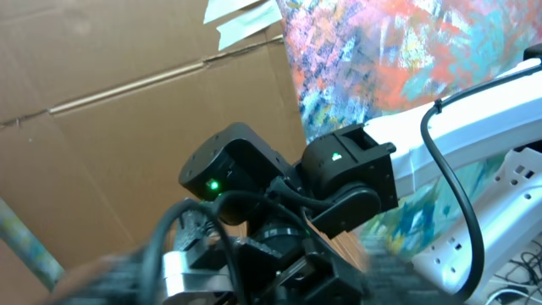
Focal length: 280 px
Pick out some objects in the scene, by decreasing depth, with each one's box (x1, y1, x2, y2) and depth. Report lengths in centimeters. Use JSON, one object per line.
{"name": "colorful abstract painting", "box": [279, 0, 542, 258], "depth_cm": 82.7}
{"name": "brown cardboard box", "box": [0, 0, 305, 268], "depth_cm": 67.5}

